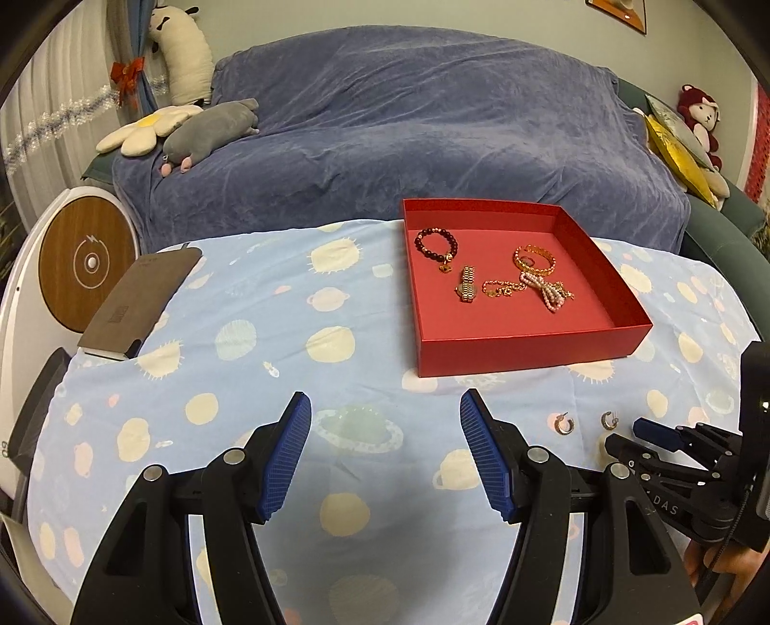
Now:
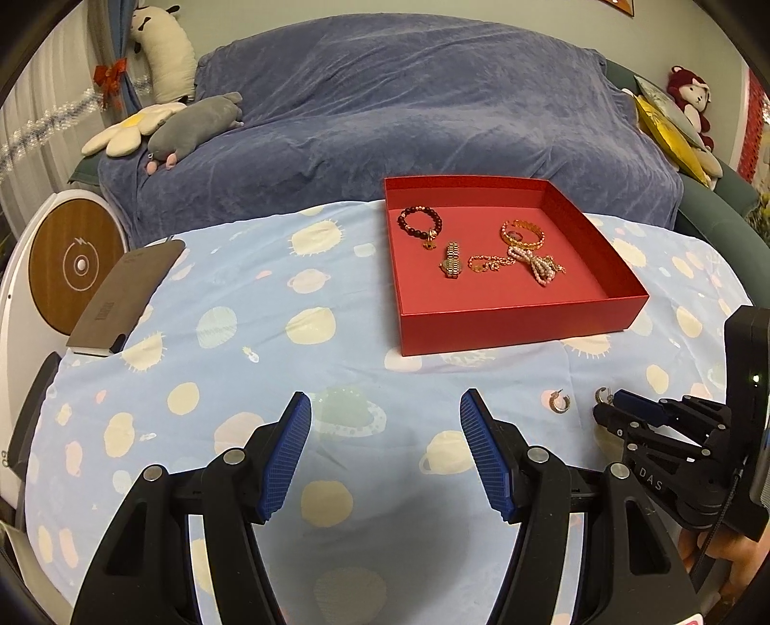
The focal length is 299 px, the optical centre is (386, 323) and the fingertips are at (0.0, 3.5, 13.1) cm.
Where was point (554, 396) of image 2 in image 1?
[560, 419]
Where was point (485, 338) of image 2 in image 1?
[498, 362]
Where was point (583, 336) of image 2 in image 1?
[589, 362]
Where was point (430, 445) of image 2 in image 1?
[443, 463]
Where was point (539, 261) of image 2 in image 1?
[549, 287]
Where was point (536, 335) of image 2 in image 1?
[545, 361]
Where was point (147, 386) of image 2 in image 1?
[162, 393]
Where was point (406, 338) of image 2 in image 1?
[423, 360]
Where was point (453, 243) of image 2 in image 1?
[468, 268]
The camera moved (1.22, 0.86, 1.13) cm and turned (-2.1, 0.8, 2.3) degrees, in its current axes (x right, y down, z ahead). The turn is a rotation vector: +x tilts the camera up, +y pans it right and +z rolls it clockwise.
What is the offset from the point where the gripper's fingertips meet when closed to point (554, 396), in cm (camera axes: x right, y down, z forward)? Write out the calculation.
In image 1: (560, 419)
Lens distortion: too large to triangulate
Estimated depth ~ 20.3 cm
Right of the camera ~ 13.2 cm
Down from the camera ~ 5.8 cm
Offset = (right, down, depth) - fingertips = (13.2, 5.8, 20.3) - (0.0, 3.5, 13.1) = (13.2, 2.3, 7.2) cm
Between the fingers? no
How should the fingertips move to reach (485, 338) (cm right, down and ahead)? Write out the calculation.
In image 1: (498, 362)
Lens distortion: small
Without the rotation = (498, 362) rotated by (2.1, -0.8, -2.3) degrees = (494, 346)
Parallax in x = 494 - 485 = 9 px, too small to triangulate
Estimated depth ~ 22.4 cm
Right of the camera ~ 7.7 cm
Down from the camera ~ 1.2 cm
Offset = (right, down, depth) - fingertips = (7.7, 1.2, 22.4) - (0.0, 3.5, 13.1) = (7.7, -2.3, 9.3) cm
Between the fingers? no
